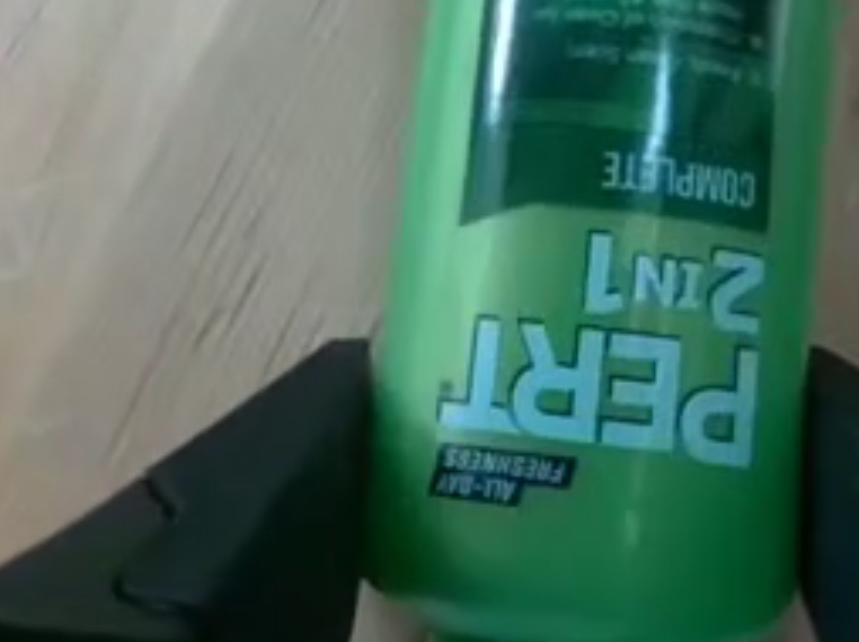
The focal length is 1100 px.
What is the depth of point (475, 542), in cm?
9.0
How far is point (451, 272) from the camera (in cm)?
9.6
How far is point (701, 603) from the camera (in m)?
0.089
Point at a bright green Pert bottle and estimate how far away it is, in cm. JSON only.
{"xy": [630, 113], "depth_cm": 9.4}
